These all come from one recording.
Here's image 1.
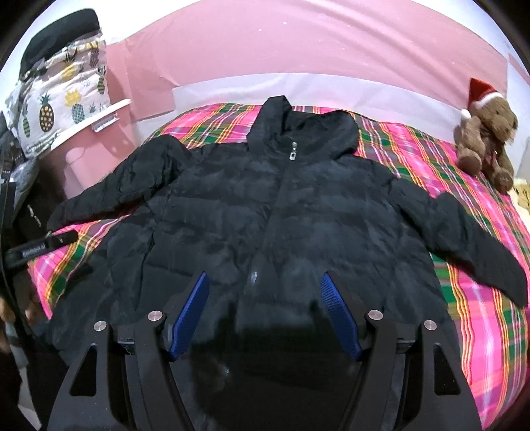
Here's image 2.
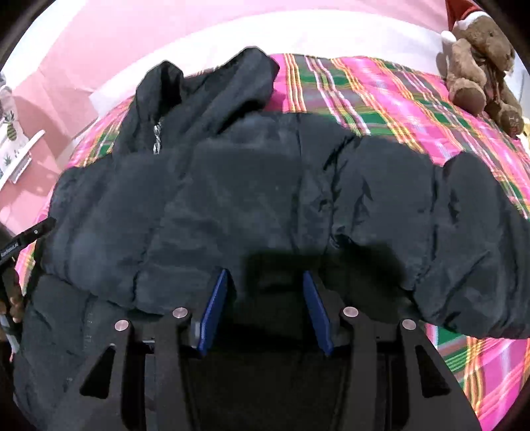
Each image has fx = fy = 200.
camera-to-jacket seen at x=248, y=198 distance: 13 centimetres
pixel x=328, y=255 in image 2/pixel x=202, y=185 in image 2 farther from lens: pixel x=202, y=185 in image 2
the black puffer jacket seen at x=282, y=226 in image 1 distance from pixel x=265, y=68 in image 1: 76 centimetres
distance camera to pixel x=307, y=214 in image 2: 13 centimetres
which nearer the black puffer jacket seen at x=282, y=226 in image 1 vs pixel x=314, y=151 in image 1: the black puffer jacket seen at x=282, y=226 in image 1
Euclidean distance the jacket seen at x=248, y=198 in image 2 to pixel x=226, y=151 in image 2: 5 centimetres
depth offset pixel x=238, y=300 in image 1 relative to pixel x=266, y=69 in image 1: -49 centimetres
